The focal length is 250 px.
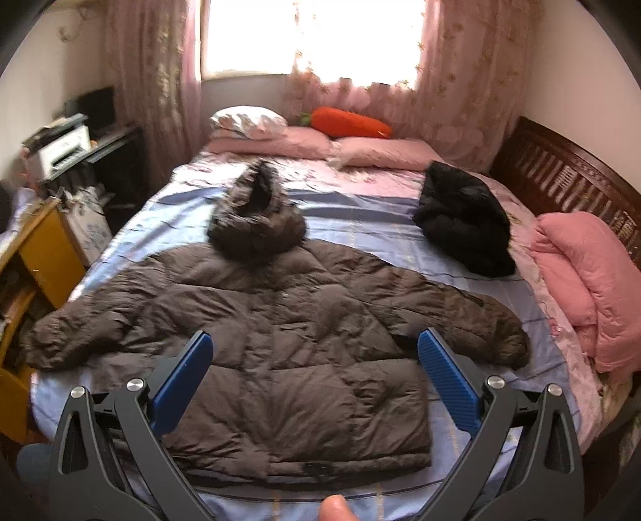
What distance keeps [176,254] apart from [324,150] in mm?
908

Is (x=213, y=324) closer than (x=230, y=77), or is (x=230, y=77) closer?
(x=213, y=324)

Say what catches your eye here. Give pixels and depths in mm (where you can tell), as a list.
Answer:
- wooden headboard (568, 176)
- orange carrot cushion (353, 122): 1212 mm
- folded pink quilt (580, 280)
- black garment (464, 228): 581 mm

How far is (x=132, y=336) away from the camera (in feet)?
1.133

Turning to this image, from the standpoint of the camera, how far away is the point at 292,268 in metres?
0.519

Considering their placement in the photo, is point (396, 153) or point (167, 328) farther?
point (396, 153)

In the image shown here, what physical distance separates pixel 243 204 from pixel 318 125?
903mm

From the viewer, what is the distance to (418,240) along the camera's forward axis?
706 millimetres

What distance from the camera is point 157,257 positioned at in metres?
0.485

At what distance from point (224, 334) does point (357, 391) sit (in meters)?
0.245

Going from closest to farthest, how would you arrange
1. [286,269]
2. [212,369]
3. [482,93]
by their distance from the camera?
[212,369]
[286,269]
[482,93]

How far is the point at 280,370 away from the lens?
367mm

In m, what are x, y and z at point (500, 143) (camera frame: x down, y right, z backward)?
(-0.846, 1.312, -1.236)

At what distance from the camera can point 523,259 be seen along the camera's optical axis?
2.228ft

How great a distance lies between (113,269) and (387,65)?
1.615m

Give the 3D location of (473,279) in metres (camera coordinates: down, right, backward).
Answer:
(0.052, 0.441, -0.592)

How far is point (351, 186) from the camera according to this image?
926mm

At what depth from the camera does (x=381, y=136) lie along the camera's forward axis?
1.241 meters
